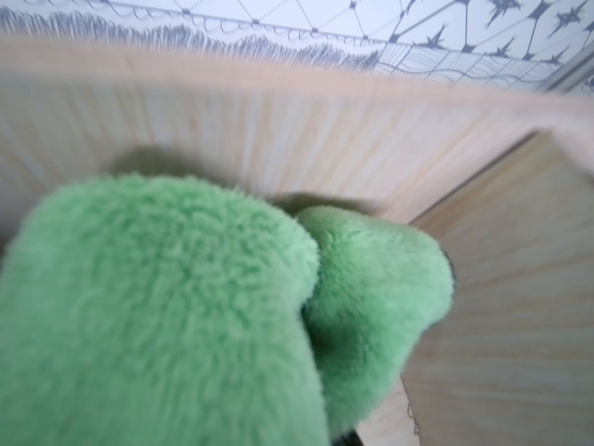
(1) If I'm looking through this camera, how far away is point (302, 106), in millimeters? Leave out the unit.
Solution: 52
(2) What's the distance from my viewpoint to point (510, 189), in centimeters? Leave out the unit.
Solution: 8.5
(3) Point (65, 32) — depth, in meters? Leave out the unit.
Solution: 0.204
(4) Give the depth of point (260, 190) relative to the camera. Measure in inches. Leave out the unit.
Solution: 2.8
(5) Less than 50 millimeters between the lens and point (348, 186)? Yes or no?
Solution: No.
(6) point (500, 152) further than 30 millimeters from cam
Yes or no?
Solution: Yes.
